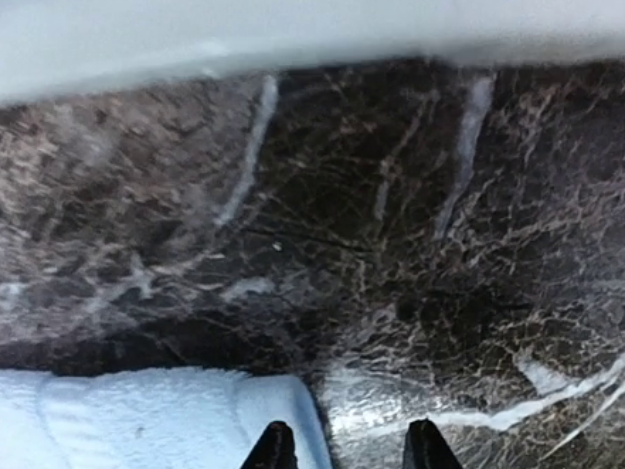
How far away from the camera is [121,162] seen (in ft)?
0.421

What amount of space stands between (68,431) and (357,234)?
0.113 metres

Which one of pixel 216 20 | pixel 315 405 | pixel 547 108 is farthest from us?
pixel 315 405

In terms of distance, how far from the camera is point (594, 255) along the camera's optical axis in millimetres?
113

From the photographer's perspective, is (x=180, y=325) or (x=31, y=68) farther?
(x=180, y=325)

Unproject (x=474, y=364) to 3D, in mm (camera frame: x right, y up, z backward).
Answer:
(43, -36, -123)

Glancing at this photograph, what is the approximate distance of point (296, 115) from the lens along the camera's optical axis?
0.119 meters

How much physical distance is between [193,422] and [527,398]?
0.094 m

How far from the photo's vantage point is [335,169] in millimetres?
119

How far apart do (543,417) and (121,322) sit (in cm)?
12.7

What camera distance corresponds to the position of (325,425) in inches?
5.22

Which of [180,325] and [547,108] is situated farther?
[180,325]

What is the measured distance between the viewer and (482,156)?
0.371 ft

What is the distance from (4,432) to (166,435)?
72 millimetres

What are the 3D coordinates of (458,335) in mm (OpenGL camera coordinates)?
(38, -27, -122)

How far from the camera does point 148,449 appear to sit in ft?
0.433

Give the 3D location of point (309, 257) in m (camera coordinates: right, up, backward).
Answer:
(-0.001, -0.006, -0.124)

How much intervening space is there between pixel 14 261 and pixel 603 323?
180mm

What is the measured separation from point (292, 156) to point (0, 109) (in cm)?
10.0

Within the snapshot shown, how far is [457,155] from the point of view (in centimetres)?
11.4

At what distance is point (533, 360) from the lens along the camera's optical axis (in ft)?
0.394

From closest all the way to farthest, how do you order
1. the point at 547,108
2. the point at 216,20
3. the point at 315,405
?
the point at 216,20, the point at 547,108, the point at 315,405
